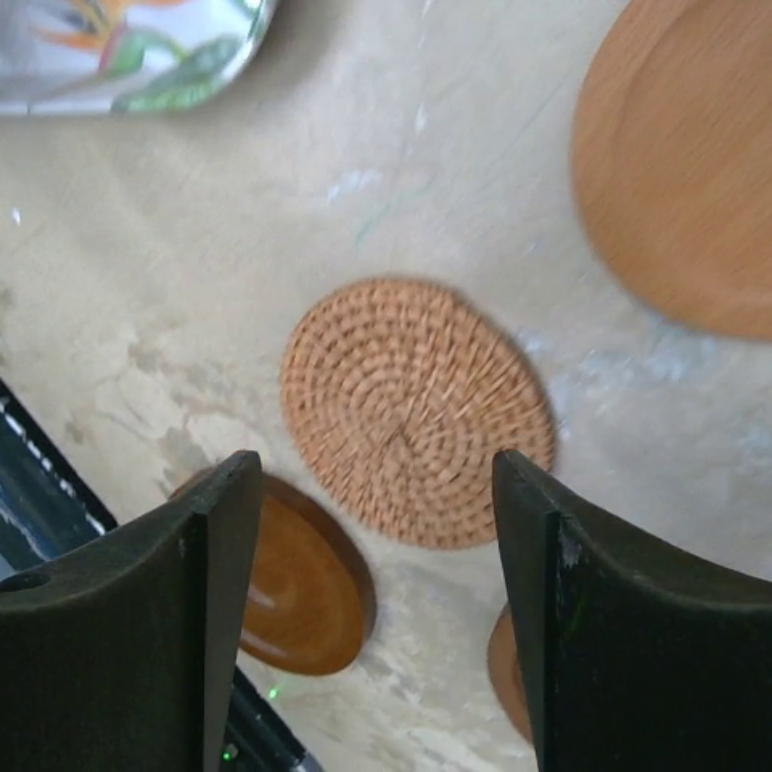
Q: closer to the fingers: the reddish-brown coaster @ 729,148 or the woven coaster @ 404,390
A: The woven coaster
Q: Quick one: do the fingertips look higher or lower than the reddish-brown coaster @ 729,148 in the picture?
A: Lower
